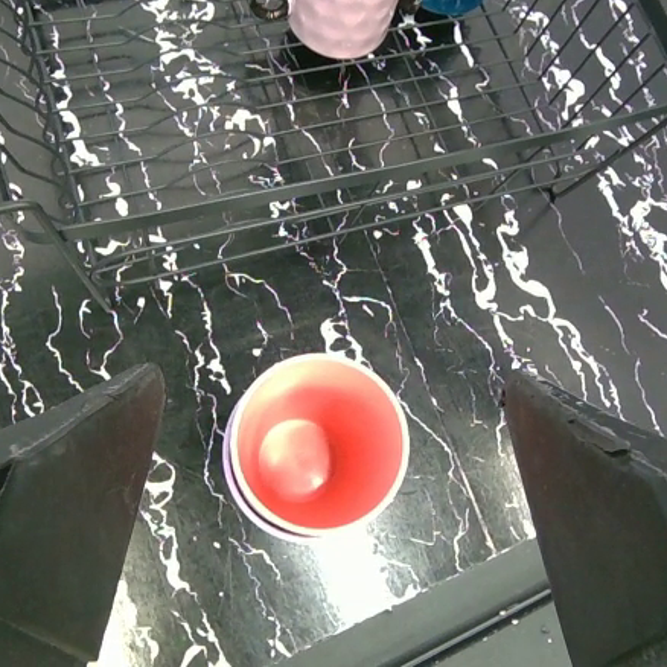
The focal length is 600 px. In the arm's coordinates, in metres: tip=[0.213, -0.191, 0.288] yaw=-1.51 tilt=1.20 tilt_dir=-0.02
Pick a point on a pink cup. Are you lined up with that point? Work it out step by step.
Pink cup: pixel (314, 446)
Going straight down, the gripper lands at: (266, 453)
Gap right in the picture ≈ 0.028 m
Gap up in the picture ≈ 0.004 m
Picture right, in the arm's axes = (cos(yaw), sin(yaw)) = (cos(-1.51), sin(-1.51)) = (0.061, -0.998)
Picture up, in the arm's axes = (-sin(yaw), cos(yaw)) = (0.998, 0.061)
Move = gap right × picture right + gap up × picture up = 0.028 × (0.061, -0.998) + 0.004 × (0.998, 0.061) = (0.006, -0.028) m
Target = tip + move = (0.213, -0.191) + (0.006, -0.028) = (0.219, -0.219) m
Length of the move = √(0.006² + (-0.028)²) = 0.029 m
Lined up (within 0.02 m)? 0.029 ≥ 0.02, so no
